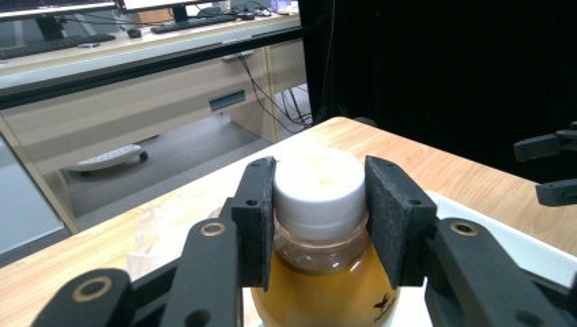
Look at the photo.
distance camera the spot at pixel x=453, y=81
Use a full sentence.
In camera coordinates, the spot at pixel x=453, y=81 has a depth of 1.28 metres.
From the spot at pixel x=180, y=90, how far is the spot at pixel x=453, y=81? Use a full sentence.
The spot at pixel x=180, y=90 and the spot at pixel x=453, y=81 sit about 1.25 metres from each other.
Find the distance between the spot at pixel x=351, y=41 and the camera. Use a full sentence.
From the look of it, the spot at pixel x=351, y=41 is 1.57 metres from the camera.
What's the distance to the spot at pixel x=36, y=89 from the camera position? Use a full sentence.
The camera sees the spot at pixel x=36, y=89 at a depth of 0.83 metres.
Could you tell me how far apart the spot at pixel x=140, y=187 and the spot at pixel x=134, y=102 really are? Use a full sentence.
Taking depth into account, the spot at pixel x=140, y=187 and the spot at pixel x=134, y=102 are 0.53 metres apart.
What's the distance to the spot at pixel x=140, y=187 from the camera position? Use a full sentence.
The spot at pixel x=140, y=187 lies at roughly 1.63 metres from the camera.
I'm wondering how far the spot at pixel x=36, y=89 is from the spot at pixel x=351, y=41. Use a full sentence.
The real-world distance between the spot at pixel x=351, y=41 and the spot at pixel x=36, y=89 is approximately 1.36 metres.
